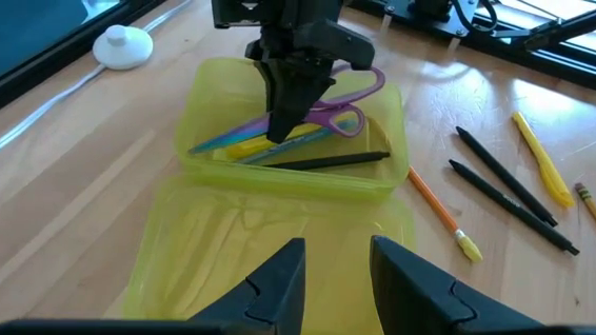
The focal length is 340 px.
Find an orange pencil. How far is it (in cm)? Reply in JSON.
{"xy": [470, 251], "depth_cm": 31.3}
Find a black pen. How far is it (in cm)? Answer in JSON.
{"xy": [554, 237], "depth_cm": 33.0}
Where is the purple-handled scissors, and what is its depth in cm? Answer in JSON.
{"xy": [330, 109], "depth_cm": 34.9}
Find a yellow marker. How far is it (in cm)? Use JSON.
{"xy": [554, 183], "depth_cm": 36.6}
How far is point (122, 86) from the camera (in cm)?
39.8
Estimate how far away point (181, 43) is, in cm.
45.8
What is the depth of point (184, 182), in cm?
32.9
